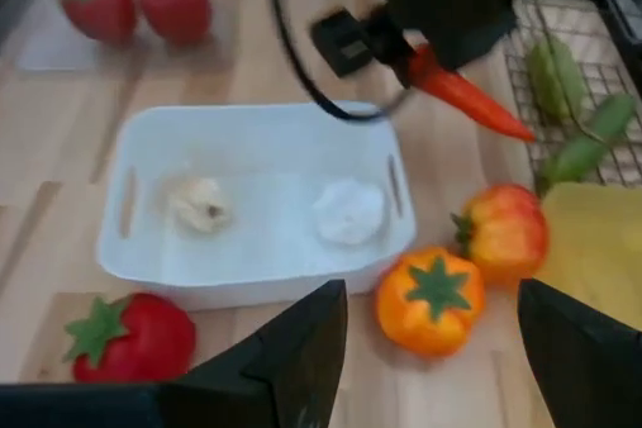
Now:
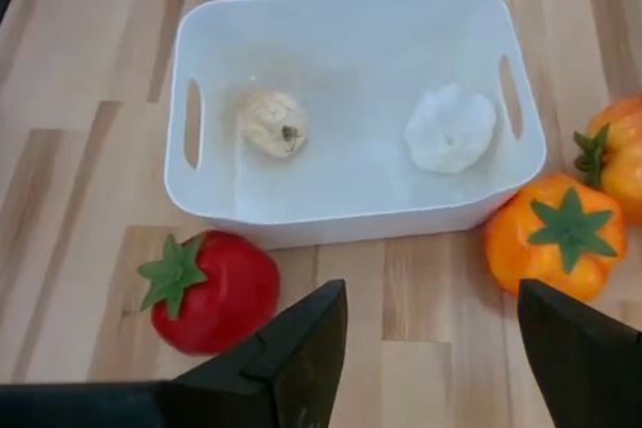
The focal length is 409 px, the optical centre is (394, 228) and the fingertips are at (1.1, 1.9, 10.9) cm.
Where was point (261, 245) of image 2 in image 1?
[183, 306]
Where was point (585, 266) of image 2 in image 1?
[450, 318]
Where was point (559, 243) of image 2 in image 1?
[428, 300]
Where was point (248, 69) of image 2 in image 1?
[183, 160]
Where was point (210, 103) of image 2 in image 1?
[146, 186]
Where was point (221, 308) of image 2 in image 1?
[139, 358]
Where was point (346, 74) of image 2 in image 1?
[265, 167]
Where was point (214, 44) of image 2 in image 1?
[155, 139]
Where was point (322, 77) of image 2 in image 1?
[248, 167]
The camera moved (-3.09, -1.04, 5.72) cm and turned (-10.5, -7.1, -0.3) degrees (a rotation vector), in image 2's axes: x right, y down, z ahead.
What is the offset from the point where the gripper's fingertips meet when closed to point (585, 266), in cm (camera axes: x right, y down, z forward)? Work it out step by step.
Match in image 1: (450, 318)
Lens distortion: small
With the camera's turn undone = (450, 318) rotated by (10.5, 7.1, 0.3) degrees = (501, 243)
Shift in x = 501 - 585 = -84 px
Pixels from centre = 501 - 394 = 107 px
Depth = (focal length * move right - pixels from centre * move ahead) / shift = (409 * (-3.09) - 107 * 5.72) / (-84) = (-1263.81 - 612.04) / (-84) = -1875.85 / (-84) = 22.3 cm
Right of the camera = (x - centre x) * depth / focal length = (585 - 394) * 22.3 / 409 = 10.4 cm
Down from the camera = (y - centre y) * depth / focal length = (266 - 228) * 22.3 / 409 = 2.1 cm
From the fingertips = (right, down, depth) - fingertips = (10.4, 2.1, 22.3) - (1.1, 1.9, 10.9) = (9.3, 0.2, 11.4) cm
Would closing now pinch that exact spot? no
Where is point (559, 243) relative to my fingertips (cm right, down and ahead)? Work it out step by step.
Match in image 1: (428, 300)
Lens distortion: small
With the camera's turn undone = (428, 300) rotated by (10.5, 7.1, 0.3) degrees = (479, 225)
Shift in x = 479 - 559 = -80 px
Pixels from centre = 479 - 394 = 85 px
Depth = (focal length * move right - pixels from centre * move ahead) / shift = (409 * (-3.09) - 85 * 5.72) / (-80) = (-1263.81 - 486.2) / (-80) = -1750.01 / (-80) = 21.9 cm
Right of the camera = (x - centre x) * depth / focal length = (559 - 394) * 21.9 / 409 = 8.8 cm
Down from the camera = (y - centre y) * depth / focal length = (243 - 228) * 21.9 / 409 = 0.8 cm
From the fingertips = (right, down, depth) - fingertips = (8.8, 0.8, 21.9) - (1.1, 1.9, 10.9) = (7.7, -1.1, 11.0) cm
Would closing now pinch that exact spot? no
